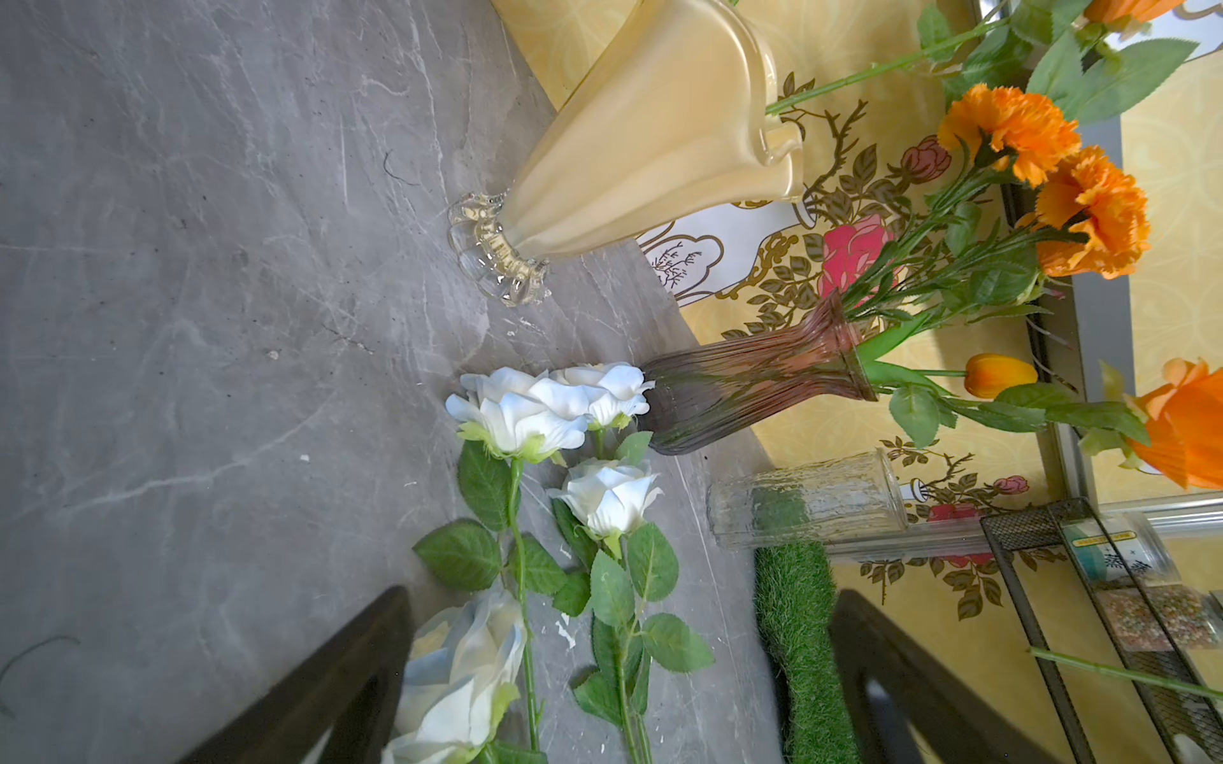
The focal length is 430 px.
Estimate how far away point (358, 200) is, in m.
0.27
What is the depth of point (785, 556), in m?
0.57
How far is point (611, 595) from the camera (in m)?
0.32
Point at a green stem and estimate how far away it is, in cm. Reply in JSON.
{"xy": [978, 30], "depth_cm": 29.5}
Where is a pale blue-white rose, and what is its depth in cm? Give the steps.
Pixel: (609, 491)
Edge pixels: (581, 463), (641, 522)
Span in pixels = sqrt((641 - 581)^2 + (522 - 463)^2) = 84 px
True span ≈ 6.1 cm
Depth = focal length * true span / span in pixels = 430 * 6.1 / 84 = 31.2 cm
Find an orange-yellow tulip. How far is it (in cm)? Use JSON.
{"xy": [995, 372], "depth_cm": 33.7}
